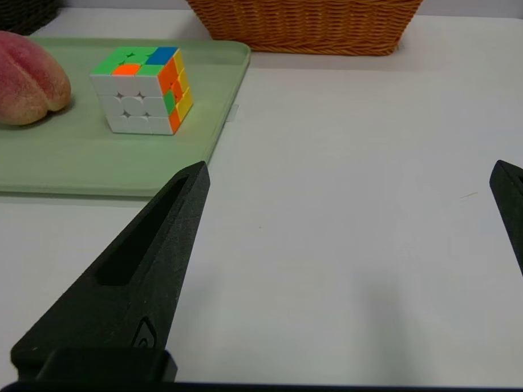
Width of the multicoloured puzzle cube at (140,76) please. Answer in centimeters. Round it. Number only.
8
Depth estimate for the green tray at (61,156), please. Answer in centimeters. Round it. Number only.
30
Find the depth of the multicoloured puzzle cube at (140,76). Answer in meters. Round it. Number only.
0.28
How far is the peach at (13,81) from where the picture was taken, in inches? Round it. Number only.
12
